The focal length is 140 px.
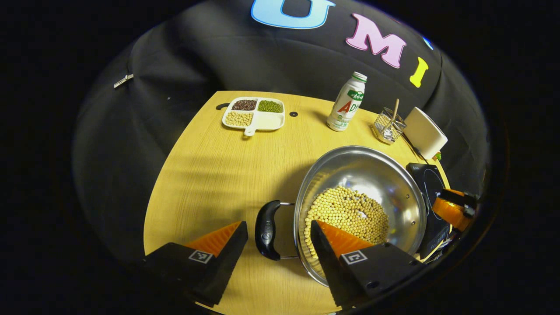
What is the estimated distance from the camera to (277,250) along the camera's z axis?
16.6 centimetres

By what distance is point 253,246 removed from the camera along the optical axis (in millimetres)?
165

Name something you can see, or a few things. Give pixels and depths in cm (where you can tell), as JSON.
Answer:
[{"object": "cooktop", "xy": [431, 188]}, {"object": "steel pot", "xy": [372, 171], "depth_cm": 22.2}]

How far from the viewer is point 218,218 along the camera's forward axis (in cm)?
18.4

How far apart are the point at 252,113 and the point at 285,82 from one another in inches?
10.91

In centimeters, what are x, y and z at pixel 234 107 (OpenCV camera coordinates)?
(-12.3, -16.4, 34.8)

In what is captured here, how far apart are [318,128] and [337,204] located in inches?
9.46

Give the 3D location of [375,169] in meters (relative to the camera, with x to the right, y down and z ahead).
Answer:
(0.181, 0.019, 0.218)

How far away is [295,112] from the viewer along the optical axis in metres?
0.401

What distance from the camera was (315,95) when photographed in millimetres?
543

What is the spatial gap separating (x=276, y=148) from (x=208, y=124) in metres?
0.192

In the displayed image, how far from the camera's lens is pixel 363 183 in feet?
0.753

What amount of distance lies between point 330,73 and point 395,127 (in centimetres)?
35.6

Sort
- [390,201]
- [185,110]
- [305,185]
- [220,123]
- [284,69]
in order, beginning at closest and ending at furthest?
1. [305,185]
2. [390,201]
3. [220,123]
4. [284,69]
5. [185,110]

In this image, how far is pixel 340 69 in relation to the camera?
0.430 meters

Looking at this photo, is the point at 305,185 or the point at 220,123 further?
the point at 220,123

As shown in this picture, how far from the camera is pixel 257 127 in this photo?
0.307 meters

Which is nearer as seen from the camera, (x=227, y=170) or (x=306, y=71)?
(x=227, y=170)
